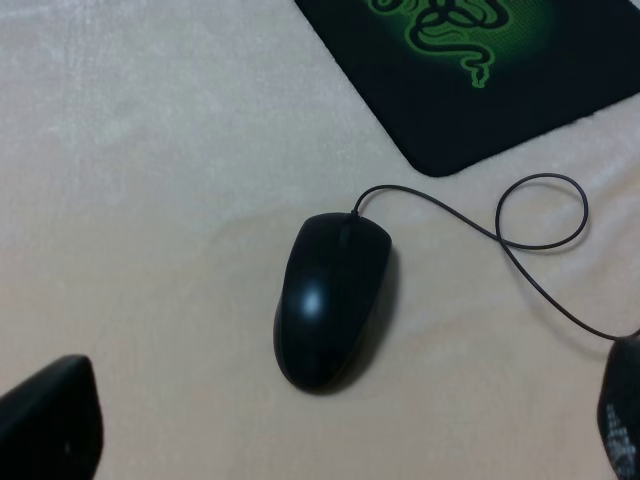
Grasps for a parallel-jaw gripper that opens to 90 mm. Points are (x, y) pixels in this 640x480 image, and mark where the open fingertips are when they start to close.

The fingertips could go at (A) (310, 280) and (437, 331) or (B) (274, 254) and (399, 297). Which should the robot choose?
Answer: B

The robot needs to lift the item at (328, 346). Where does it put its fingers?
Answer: [[267, 283], [395, 313]]

